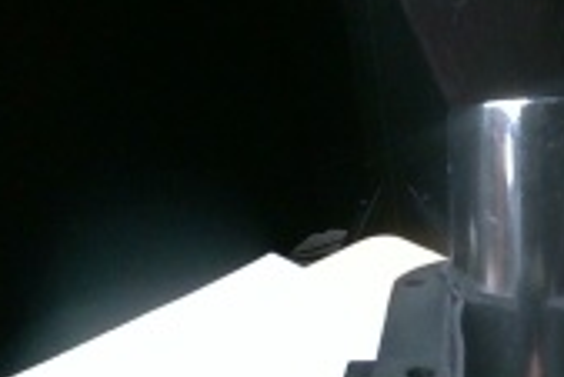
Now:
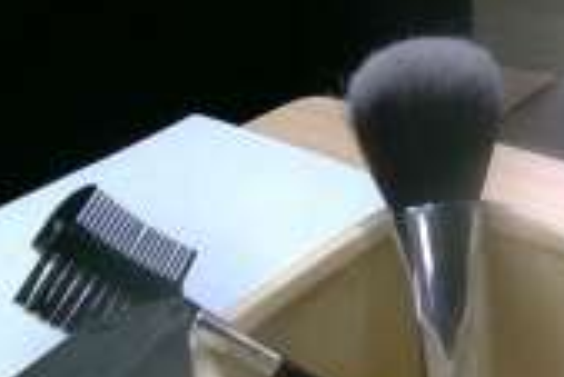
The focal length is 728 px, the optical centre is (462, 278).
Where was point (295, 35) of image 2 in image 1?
[366, 144]
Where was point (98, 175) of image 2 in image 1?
[177, 313]
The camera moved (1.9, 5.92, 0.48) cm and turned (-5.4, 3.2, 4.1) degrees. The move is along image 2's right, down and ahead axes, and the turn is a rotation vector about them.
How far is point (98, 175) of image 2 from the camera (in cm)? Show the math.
In image 1: (177, 313)
Lens distortion: small
With the camera's turn undone = (177, 313) rotated by (5.4, -3.2, -4.1) degrees = (130, 267)
Parallax in y = 267 - 175 = 92 px
Pixels from centre = 267 - 278 = -11 px
Depth = (focal length * move down - pixels from centre * move ahead) / parallax = (728 * 5.92 - (-11) * 0.48) / 92 = (4309.76 - (-5.28)) / 92 = 4315.04 / 92 = 46.9 cm
